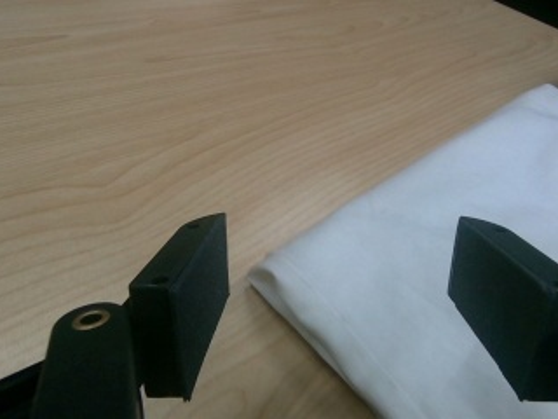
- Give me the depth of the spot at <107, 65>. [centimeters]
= 26.3
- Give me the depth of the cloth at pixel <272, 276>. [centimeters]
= 14.5
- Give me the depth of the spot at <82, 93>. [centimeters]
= 23.8
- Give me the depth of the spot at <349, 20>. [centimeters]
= 39.1
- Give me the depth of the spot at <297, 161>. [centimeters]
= 21.9
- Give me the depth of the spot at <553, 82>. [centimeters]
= 35.8
